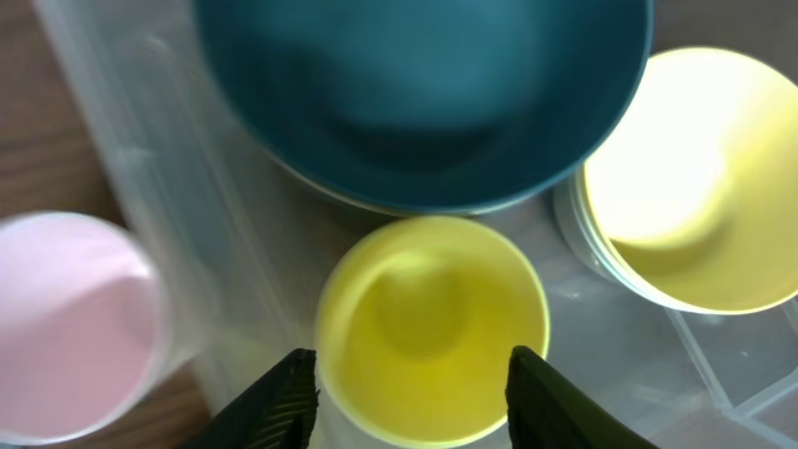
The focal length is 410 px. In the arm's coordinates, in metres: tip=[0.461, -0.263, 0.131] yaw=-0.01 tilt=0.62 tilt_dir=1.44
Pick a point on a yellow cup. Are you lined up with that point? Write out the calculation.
Yellow cup: pixel (429, 326)
Where the gripper would land if lowered straight down: (380, 329)
Offset right in the image: about 0.023 m
Offset up in the image: about 0.001 m
Image right, in the arm's axes = (cos(yaw), sin(yaw)) = (cos(-0.01), sin(-0.01)) = (1.000, -0.010)
Image up, in the arm's axes = (-sin(yaw), cos(yaw)) = (0.010, 1.000)
Move = offset right * image right + offset up * image up = 0.023 * (1.000, -0.010) + 0.001 * (0.010, 1.000) = (0.023, 0.001) m
Target = tip + move = (0.461, -0.263) + (0.023, 0.001) = (0.484, -0.262) m
Length of the move = sqrt(0.023^2 + 0.001^2) = 0.023 m
Lined up (within 0.02 m)? 0.023 >= 0.02, so no
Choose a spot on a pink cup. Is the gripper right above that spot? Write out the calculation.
Pink cup: pixel (69, 326)
Where the gripper would land if lowered straight down: (380, 329)
Offset right in the image: about -0.136 m
Offset up in the image: about 0.002 m
Image right, in the arm's axes = (cos(yaw), sin(yaw)) = (cos(-0.01), sin(-0.01)) = (1.000, -0.010)
Image up, in the arm's axes = (-sin(yaw), cos(yaw)) = (0.010, 1.000)
Move = offset right * image right + offset up * image up = -0.136 * (1.000, -0.010) + 0.002 * (0.010, 1.000) = (-0.136, 0.003) m
Target = tip + move = (0.461, -0.263) + (-0.136, 0.003) = (0.325, -0.260) m
Length of the move = sqrt((-0.136)^2 + 0.003^2) = 0.136 m
Lined up (within 0.02 m)? 0.136 >= 0.02, so no
